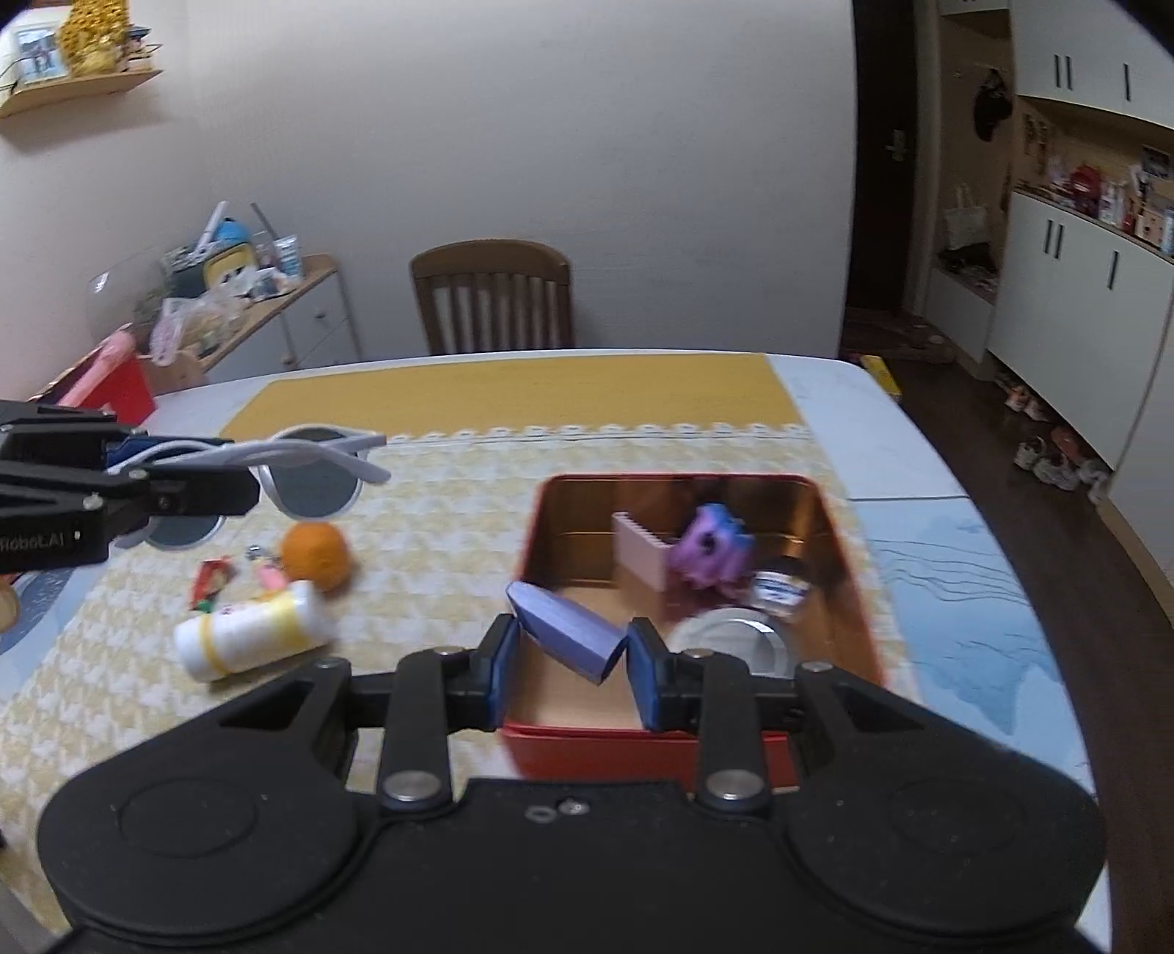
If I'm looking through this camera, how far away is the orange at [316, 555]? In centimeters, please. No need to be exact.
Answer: 35 centimeters
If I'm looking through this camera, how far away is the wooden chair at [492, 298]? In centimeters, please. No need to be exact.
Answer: 124 centimeters
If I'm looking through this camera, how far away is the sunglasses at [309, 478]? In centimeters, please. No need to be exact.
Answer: 19 centimeters
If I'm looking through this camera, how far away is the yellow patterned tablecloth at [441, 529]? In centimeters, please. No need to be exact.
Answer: 42 centimeters
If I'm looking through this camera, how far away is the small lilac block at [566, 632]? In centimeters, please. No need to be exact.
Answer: 14 centimeters
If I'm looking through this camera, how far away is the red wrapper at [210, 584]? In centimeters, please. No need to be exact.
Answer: 37 centimeters
